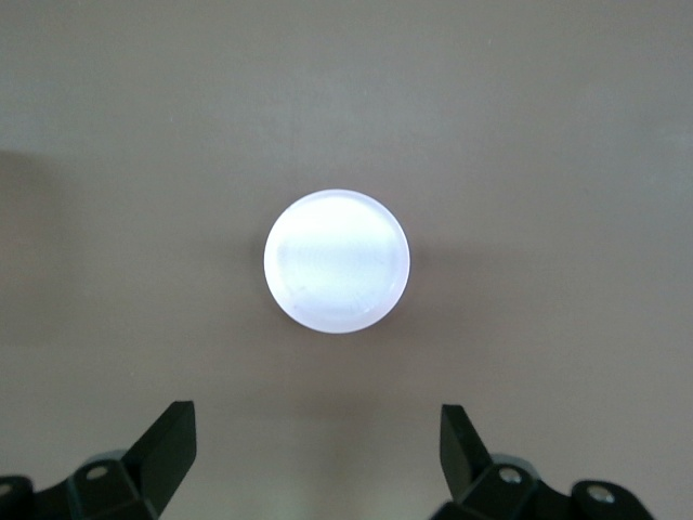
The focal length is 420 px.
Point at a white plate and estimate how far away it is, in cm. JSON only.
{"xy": [336, 249], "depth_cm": 54.4}
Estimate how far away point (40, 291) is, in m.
0.555
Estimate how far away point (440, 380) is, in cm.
58.6
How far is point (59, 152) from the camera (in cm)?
51.9
